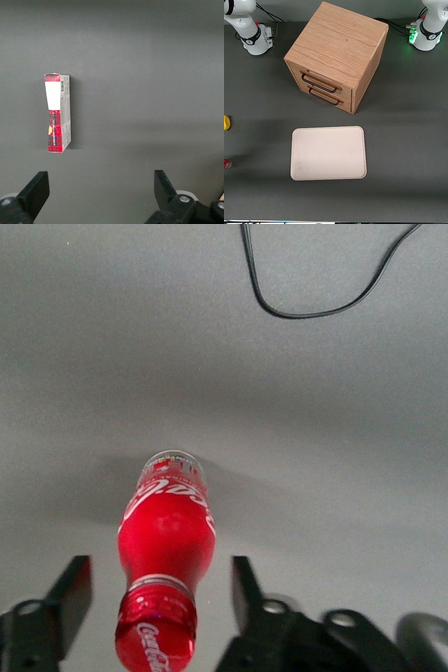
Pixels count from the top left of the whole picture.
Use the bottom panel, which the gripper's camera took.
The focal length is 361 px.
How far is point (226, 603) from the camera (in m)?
0.313
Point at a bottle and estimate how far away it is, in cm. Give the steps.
Location: (166, 546)
Edge pixels: (120, 560), (210, 562)
Span in the image = √((210 − 120)² + (562 − 560)²) = 90 px
True span ≈ 4.3 cm
Depth = focal length × true span / span in the image = 361 × 4.3 / 90 = 17.2 cm
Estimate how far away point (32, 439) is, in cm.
28.6
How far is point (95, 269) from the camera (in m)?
0.262
